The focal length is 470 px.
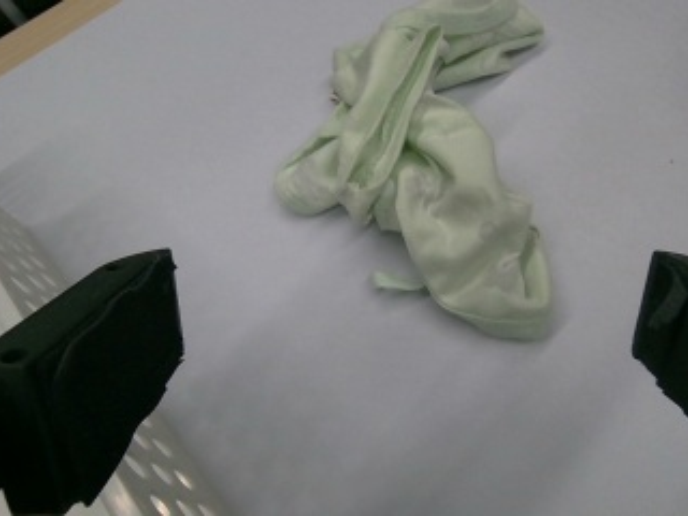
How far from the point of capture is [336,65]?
0.27 m

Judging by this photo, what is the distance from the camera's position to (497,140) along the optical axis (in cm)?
23.5

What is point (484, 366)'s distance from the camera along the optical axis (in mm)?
183

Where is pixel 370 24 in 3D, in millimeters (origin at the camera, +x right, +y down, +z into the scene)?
(18, -150, 299)

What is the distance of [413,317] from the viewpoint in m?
0.20

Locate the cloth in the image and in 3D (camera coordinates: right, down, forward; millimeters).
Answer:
[433,203], at (37, -23, 191)

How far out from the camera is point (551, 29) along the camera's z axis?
26.7 cm

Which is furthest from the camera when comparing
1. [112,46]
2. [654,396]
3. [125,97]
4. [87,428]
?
[112,46]

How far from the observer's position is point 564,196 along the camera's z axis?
21.2cm

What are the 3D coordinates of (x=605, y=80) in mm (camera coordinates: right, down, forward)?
(140, -95, 241)

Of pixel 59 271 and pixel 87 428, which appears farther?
pixel 59 271

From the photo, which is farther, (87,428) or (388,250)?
(388,250)

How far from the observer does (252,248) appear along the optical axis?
0.23 metres

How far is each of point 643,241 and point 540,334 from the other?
6.4 cm

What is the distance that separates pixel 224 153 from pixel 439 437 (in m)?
0.19

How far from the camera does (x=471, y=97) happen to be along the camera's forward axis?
0.829 ft

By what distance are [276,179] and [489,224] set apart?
0.11 m

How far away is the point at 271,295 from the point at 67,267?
0.384 ft
